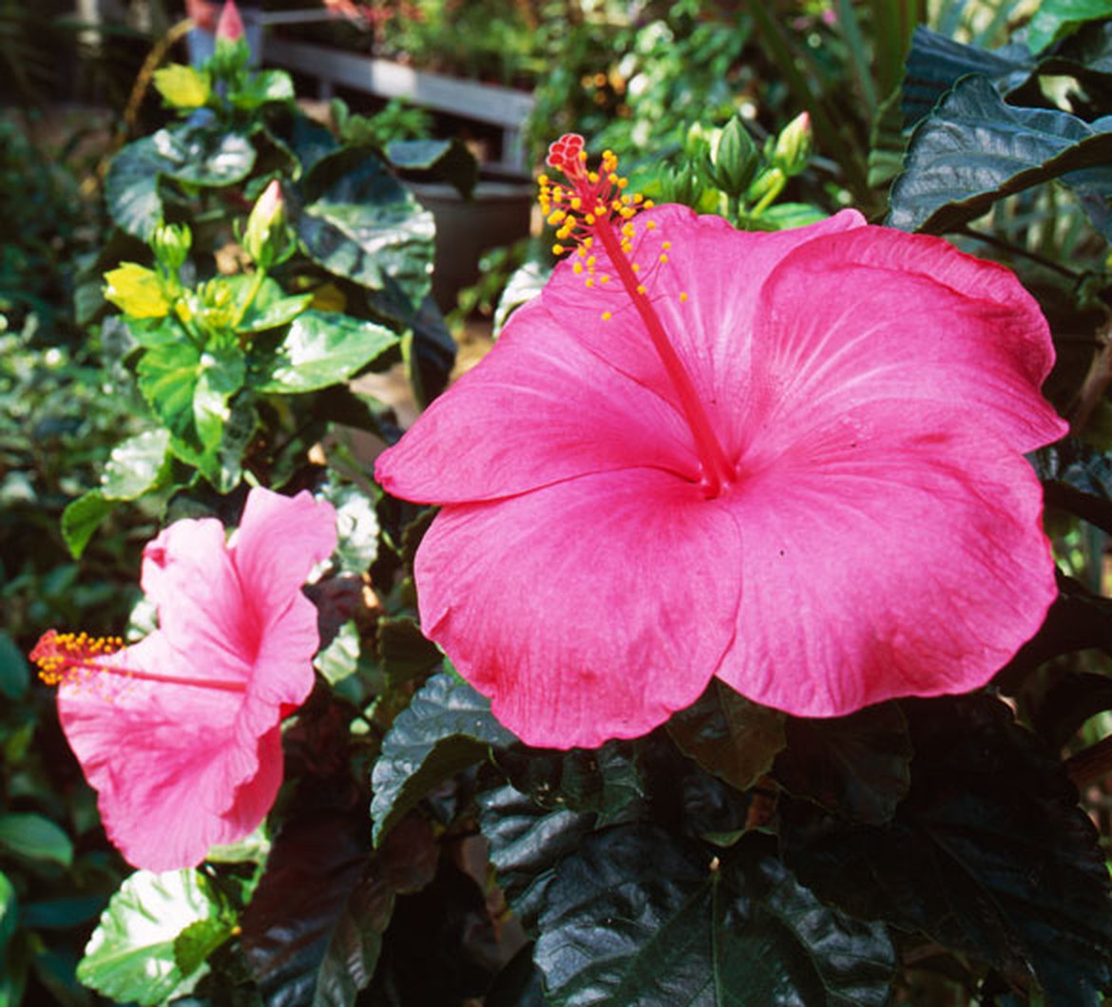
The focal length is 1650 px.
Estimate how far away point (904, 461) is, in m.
0.348
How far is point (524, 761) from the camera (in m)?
0.395
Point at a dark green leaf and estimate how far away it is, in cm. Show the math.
Location: (699, 929)
Endpoints: (545, 909), (891, 959)
Apparent size = √((891 - 545)² + (959 - 909)²) = 350 px
Actual size ≈ 8.4 cm
Distance from the camera = focal length · actual size / apparent size = 1650 · 8.4 / 350 = 39.6 cm
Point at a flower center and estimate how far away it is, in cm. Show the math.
Location: (616, 240)
Endpoints: (560, 141), (726, 484)
Apparent size = √((726 - 560)² + (484 - 141)²) = 381 px
Actual size ≈ 8.9 cm
Distance from the camera = focal length · actual size / apparent size = 1650 · 8.9 / 381 = 38.5 cm
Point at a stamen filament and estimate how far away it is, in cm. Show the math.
Location: (674, 370)
Endpoints: (603, 220), (725, 484)
Apparent size = √((725 - 603)² + (484 - 220)²) = 291 px
Actual size ≈ 6.7 cm
Distance from the camera = focal length · actual size / apparent size = 1650 · 6.7 / 291 = 38.0 cm
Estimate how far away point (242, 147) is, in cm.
58.6
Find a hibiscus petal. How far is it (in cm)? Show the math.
Location: (885, 561)
Endpoints: (721, 674), (1028, 468)
Apparent size = √((1028 - 721)² + (674 - 468)²) = 370 px
Actual size ≈ 7.4 cm
Distance from the camera = focal length · actual size / apparent size = 1650 · 7.4 / 370 = 33.0 cm
